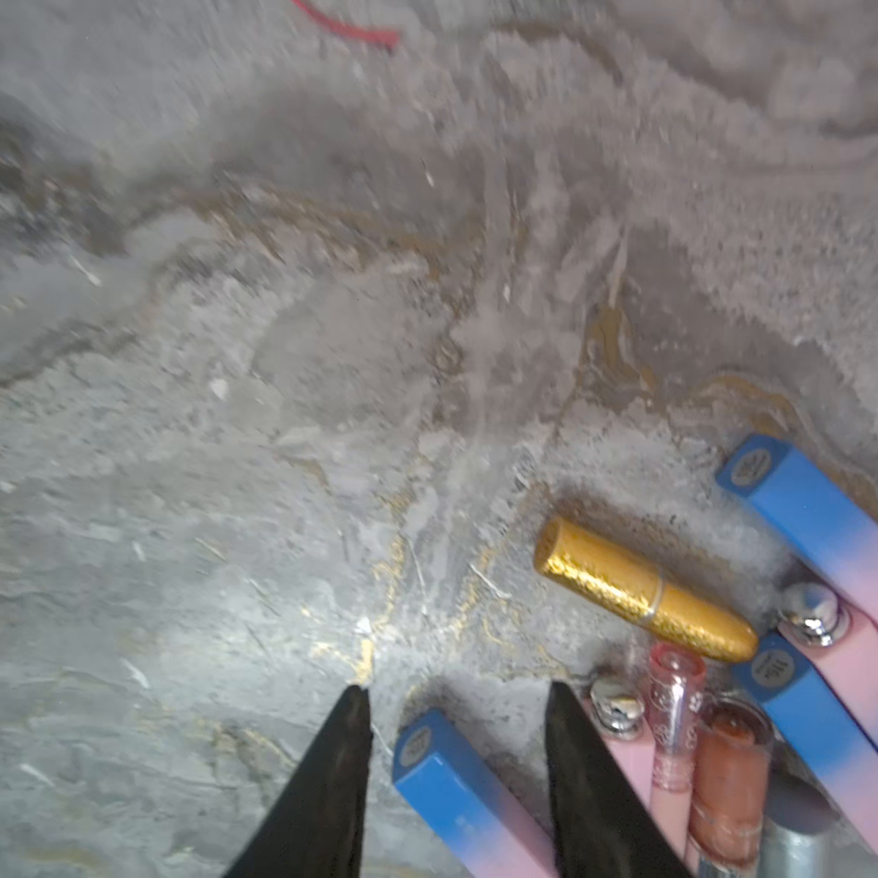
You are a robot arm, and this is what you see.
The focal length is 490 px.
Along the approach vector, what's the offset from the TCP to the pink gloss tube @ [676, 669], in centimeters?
approximately 4.6 cm
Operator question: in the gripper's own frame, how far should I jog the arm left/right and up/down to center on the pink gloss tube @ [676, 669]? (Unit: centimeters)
right by 6.7 cm; down by 4.4 cm
